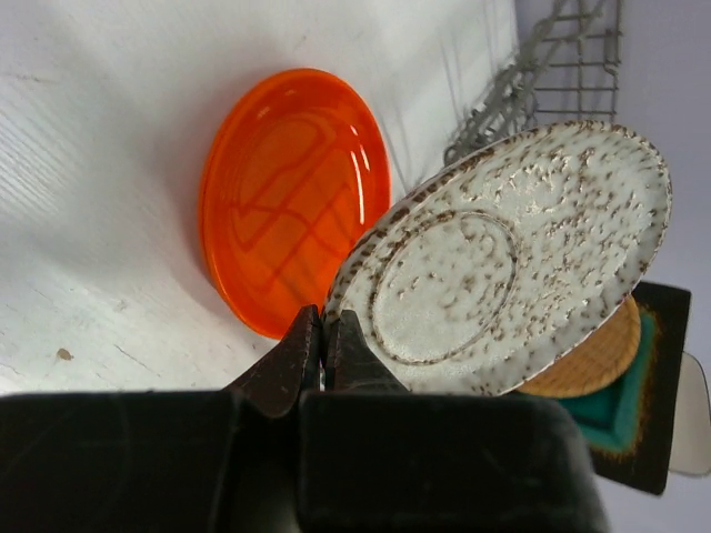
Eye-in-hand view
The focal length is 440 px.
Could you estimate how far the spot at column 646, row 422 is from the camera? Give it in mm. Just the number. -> 367
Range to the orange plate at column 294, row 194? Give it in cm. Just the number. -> 25.3
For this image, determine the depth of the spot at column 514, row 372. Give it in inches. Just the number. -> 7.7
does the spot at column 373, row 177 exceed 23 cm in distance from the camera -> Yes
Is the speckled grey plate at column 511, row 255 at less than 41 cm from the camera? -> Yes
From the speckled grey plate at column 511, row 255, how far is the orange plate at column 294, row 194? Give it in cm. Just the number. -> 13.1
